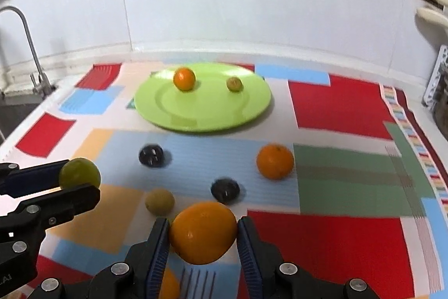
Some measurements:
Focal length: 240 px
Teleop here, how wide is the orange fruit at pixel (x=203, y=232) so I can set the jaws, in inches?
1.3
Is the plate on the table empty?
No, it is not.
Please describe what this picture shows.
Black robotic grippers are positioned over a table with a colorful patchwork covering, where orange, green and dark round items lie around and on a green plate.
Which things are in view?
A green plate, orange fruits, small greenish-brown round items, dark round items, a patchwork table covering, black grippers and a metal faucet are in view.
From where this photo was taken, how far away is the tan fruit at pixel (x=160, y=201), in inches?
8.7
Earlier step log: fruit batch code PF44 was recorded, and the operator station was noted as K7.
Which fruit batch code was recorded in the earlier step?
PF44
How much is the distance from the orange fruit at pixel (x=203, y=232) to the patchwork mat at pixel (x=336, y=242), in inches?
6.6
